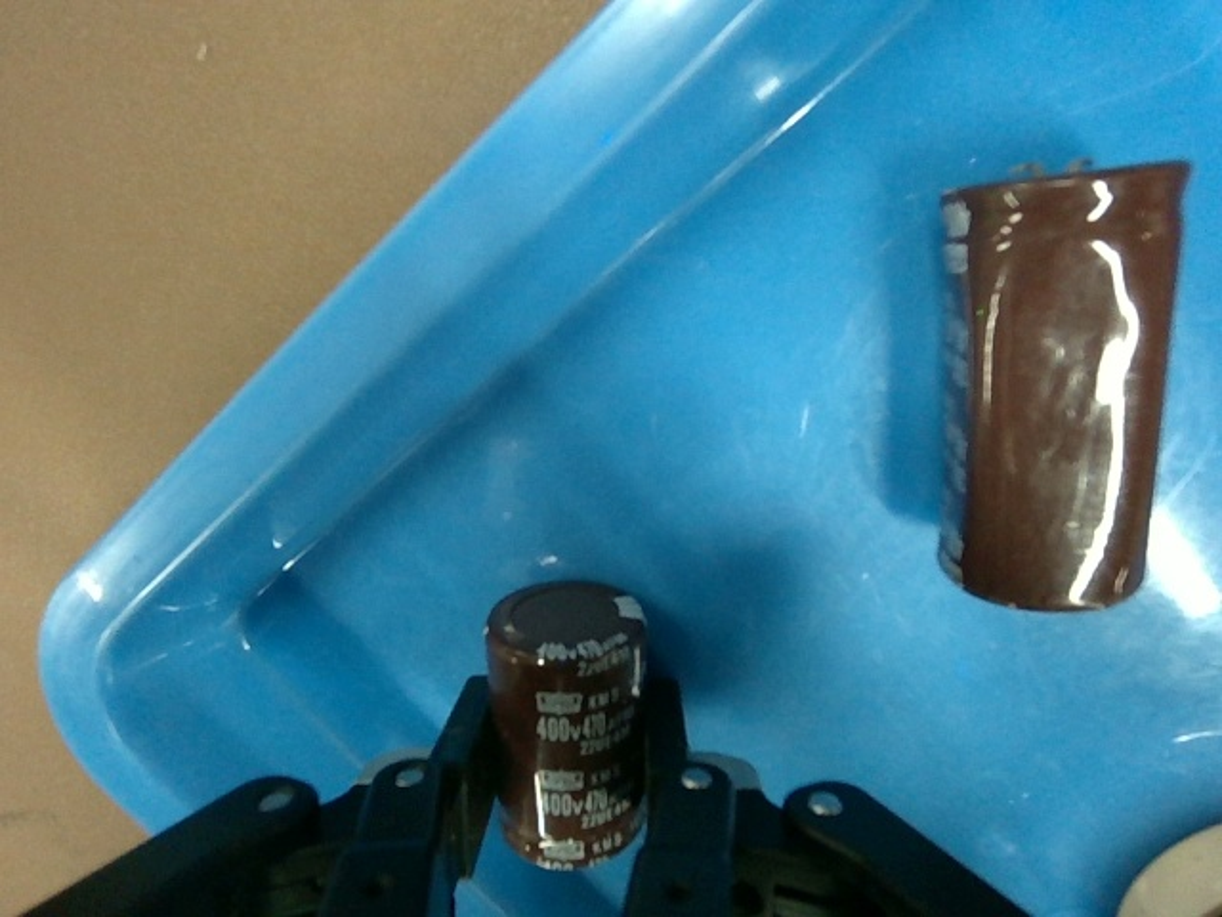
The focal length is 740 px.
What's the biggest dimension of the dark brown capacitor located at 566,640?
A. 2.1 inches
B. 3.6 inches
A
Ignore everything else; how wide is the dark brown capacitor located at 566,640?
A. 1.7 inches
B. 1.0 inches
B
